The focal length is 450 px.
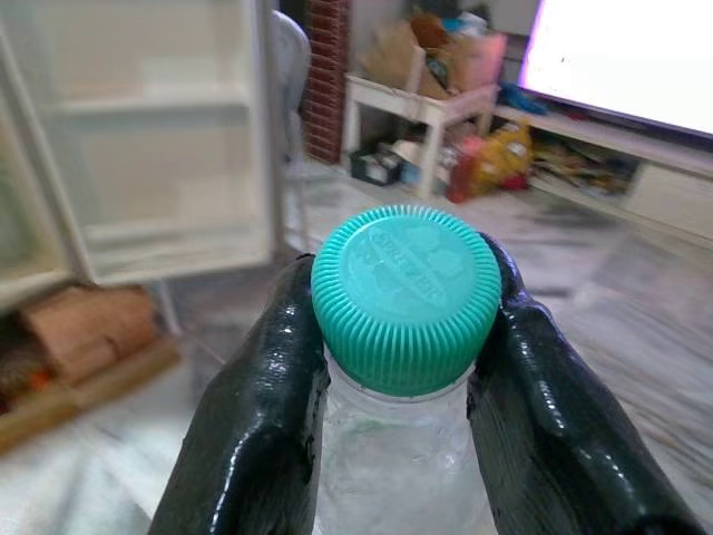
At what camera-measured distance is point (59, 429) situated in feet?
3.037

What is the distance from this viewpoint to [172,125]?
0.823 meters

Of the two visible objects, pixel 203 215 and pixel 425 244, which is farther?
pixel 203 215

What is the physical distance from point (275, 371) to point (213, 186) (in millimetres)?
922

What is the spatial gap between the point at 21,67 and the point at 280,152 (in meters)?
0.429

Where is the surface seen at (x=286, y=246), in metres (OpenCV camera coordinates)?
(-0.156, -0.035, 1.036)

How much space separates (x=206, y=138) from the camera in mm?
865

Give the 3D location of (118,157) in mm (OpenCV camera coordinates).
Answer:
(-430, -190, 819)

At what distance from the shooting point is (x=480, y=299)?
0.071 m

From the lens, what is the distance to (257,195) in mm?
927

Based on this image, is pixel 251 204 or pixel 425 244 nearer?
pixel 425 244

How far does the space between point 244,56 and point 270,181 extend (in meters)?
0.234

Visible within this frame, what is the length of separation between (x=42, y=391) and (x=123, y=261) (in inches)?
15.31

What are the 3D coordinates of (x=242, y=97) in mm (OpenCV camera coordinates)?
(-204, -297, 814)

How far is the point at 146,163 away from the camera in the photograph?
851 mm

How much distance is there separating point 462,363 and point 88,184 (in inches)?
35.30

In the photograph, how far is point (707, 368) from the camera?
3.851 ft

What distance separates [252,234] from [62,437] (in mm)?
560

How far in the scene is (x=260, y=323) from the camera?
2.77 inches

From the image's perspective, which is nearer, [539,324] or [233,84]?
[539,324]

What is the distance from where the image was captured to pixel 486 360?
7.5cm
